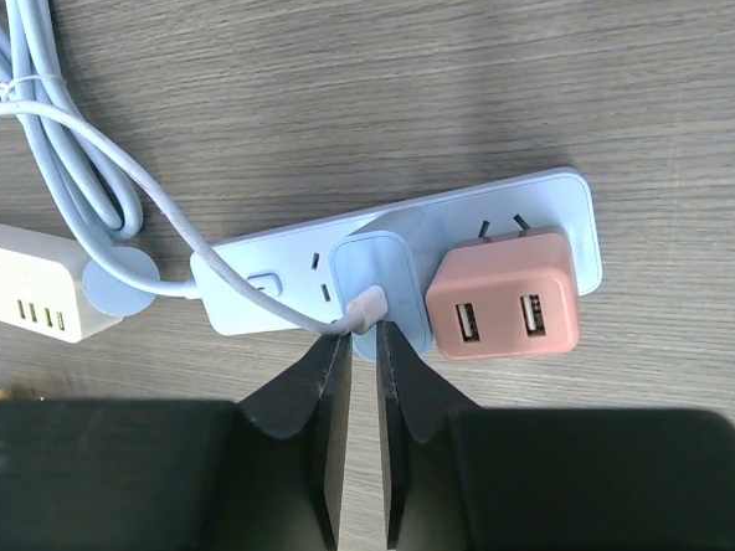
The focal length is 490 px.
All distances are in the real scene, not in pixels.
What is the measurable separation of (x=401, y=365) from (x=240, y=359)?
19.1 cm

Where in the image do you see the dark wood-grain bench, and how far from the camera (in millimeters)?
(345, 49), 196 millimeters

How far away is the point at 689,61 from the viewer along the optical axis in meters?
0.16

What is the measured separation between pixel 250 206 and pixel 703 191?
18.9cm

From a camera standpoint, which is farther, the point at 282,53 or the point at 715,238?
the point at 282,53

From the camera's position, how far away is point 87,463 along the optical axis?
0.03 meters

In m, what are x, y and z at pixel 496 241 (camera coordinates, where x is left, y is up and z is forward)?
(-0.043, 0.011, 0.164)

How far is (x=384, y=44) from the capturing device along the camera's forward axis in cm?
19.0

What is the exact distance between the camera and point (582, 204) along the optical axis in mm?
159

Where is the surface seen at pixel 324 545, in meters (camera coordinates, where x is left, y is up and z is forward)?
(0.008, -0.053, 0.095)

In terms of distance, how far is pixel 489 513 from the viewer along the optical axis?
0.098 feet

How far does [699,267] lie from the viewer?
0.18m

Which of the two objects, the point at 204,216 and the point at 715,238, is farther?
the point at 204,216

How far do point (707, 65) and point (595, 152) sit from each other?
0.04 metres

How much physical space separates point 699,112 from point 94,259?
0.27m

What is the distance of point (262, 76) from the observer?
0.21m

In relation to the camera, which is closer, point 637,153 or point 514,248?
point 514,248

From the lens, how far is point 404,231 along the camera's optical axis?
14.6 cm

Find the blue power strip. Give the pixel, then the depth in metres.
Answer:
(468, 216), 0.175 metres
